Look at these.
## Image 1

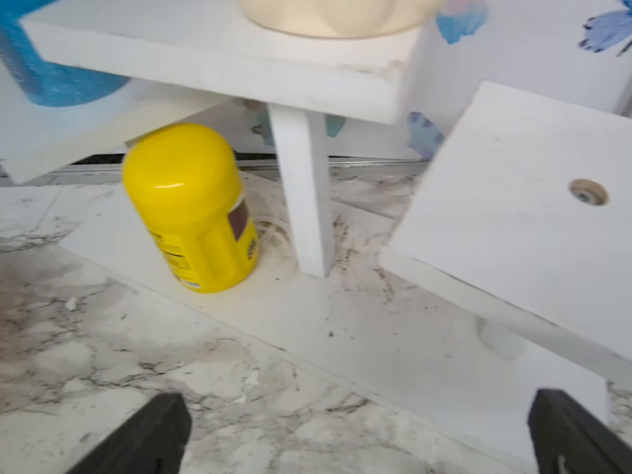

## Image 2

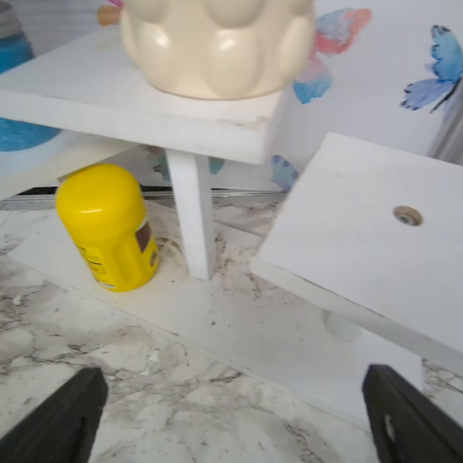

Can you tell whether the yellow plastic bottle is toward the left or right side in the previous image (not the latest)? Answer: Left
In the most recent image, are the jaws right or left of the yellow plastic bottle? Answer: Right
